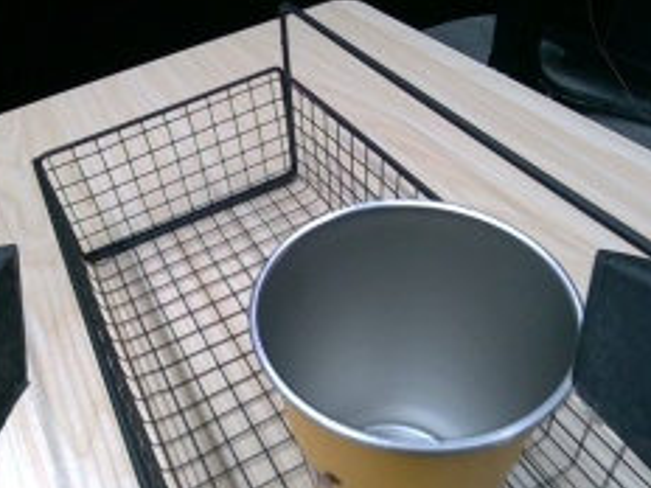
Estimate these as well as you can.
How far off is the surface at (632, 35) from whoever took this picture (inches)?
Roughly 60.9 inches.

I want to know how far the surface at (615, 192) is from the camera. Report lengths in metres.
Roughly 0.372 metres.

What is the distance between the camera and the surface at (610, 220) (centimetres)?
Roughly 18.7 centimetres.

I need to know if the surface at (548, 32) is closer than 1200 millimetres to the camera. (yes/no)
No.

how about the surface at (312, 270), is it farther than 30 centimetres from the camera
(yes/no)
No.

